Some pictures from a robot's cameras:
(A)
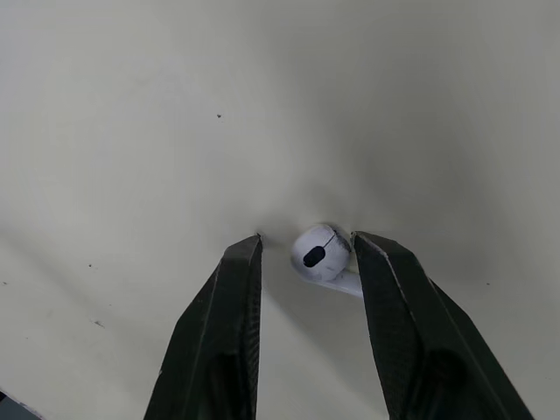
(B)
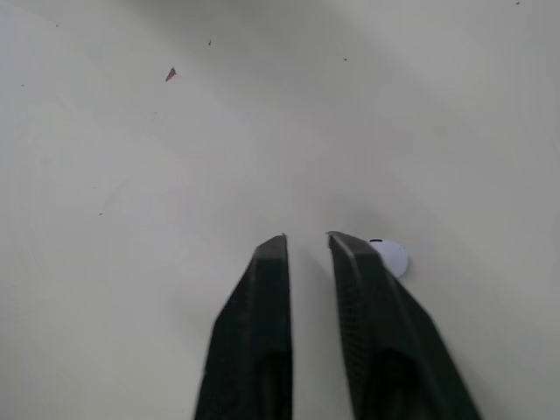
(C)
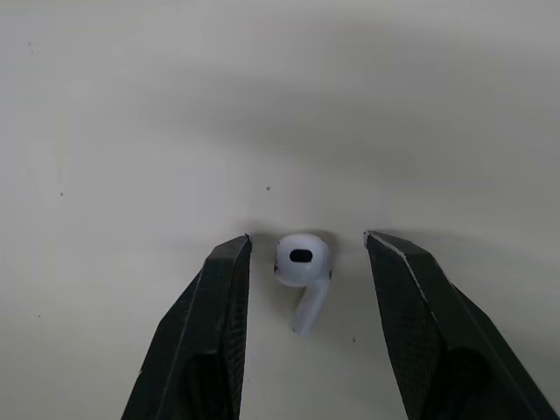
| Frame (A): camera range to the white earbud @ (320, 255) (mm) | 96 |
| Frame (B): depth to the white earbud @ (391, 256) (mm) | 115 |
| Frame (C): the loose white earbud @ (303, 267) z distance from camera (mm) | 100 |
